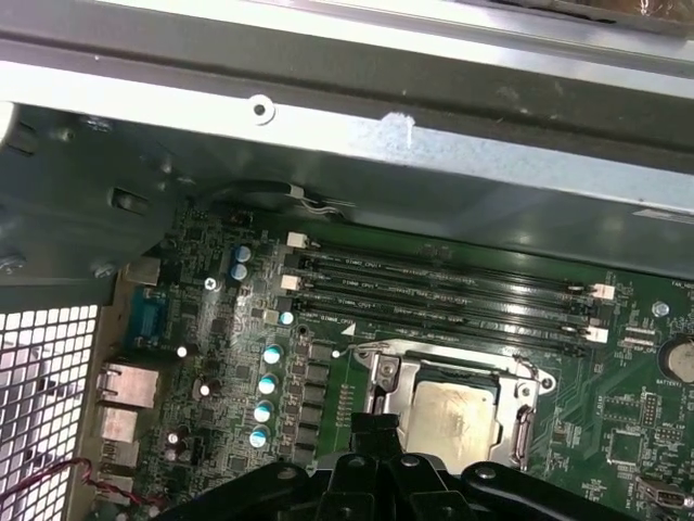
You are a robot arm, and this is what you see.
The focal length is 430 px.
The distance from the camera to the point at column 317, row 268 is 21.6 cm.
Judging by eye, the point at column 381, row 271 is 21.7 cm from the camera.
The point at column 252, row 134 has a depth from the camera of 7.1 cm.
From where the picture was taken, the point at column 206, row 292 is about 21.9 cm away.
Between the point at column 595, row 477 and the point at column 646, row 221, the lens is nearest to the point at column 646, row 221.
A string stretched from the point at column 381, row 271 to the point at column 317, row 268 would measure 3.2 cm.
In camera coordinates, the point at column 570, row 322 has a depth of 21.2 cm.
A straight line from the point at column 252, row 134 to the point at column 595, row 477 would be 24.1 cm long.
